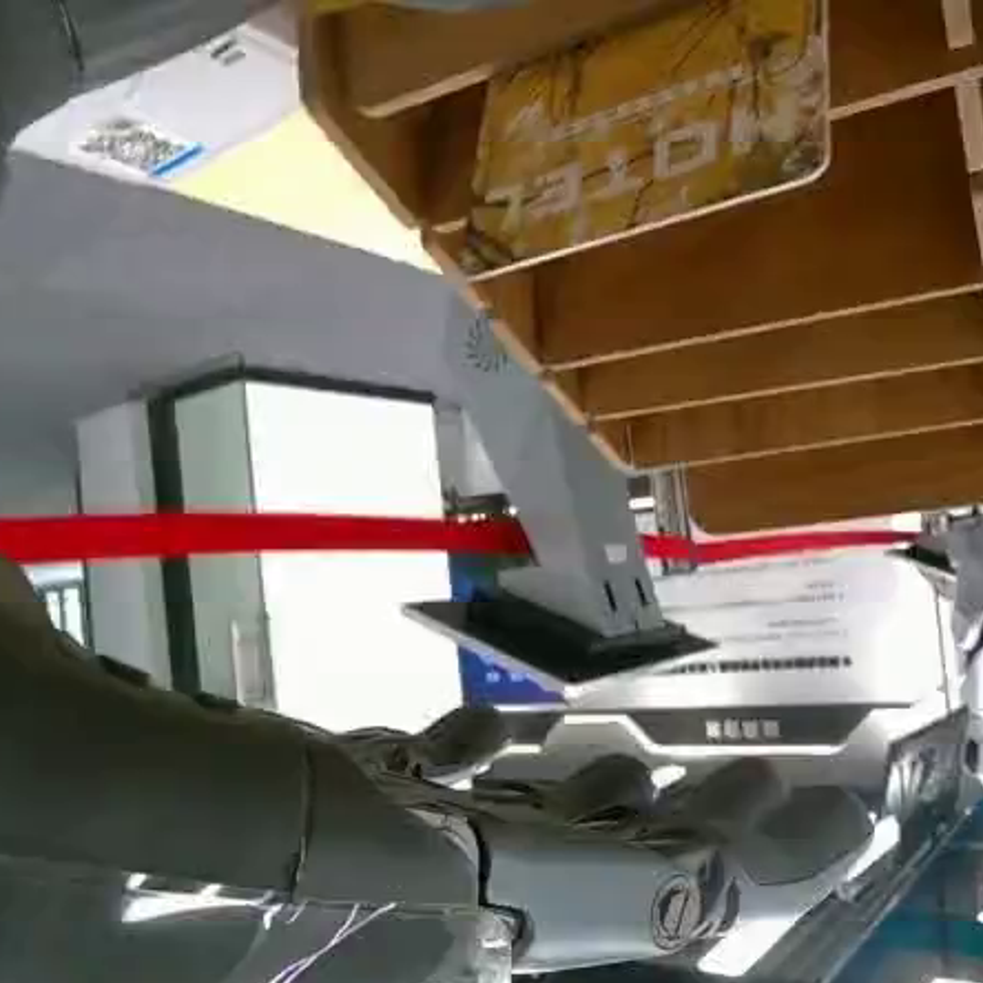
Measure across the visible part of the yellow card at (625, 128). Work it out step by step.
True span ≈ 5.6 cm
Edge pixels: (473, 173), (828, 70)
Apparent span = √((828 - 473)² + (173 - 70)²) = 370 px
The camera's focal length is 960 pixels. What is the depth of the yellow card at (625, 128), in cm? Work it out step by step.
Depth = focal length × true span / apparent span = 960 × 5.6 / 370 = 14.5 cm
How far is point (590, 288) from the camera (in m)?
0.225
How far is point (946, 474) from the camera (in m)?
0.264
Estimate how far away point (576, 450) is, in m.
1.498
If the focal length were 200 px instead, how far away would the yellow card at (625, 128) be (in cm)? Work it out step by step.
Depth = focal length × true span / apparent span = 200 × 5.6 / 370 = 3.0 cm
